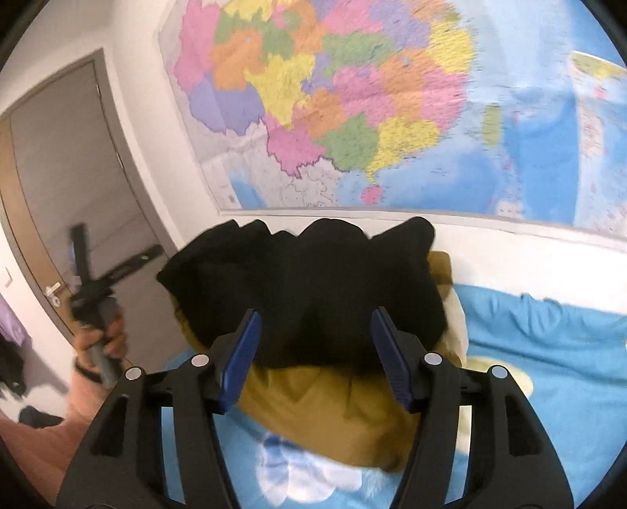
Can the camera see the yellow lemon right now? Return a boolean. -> false
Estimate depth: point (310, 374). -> The camera is 7.9 inches from point (310, 374).
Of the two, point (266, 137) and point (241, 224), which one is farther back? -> That would be point (241, 224).
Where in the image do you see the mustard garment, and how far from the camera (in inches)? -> (333, 410), 6.9 inches
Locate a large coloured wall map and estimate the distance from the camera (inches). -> (352, 98), 9.8 inches
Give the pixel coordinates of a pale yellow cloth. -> (458, 325)
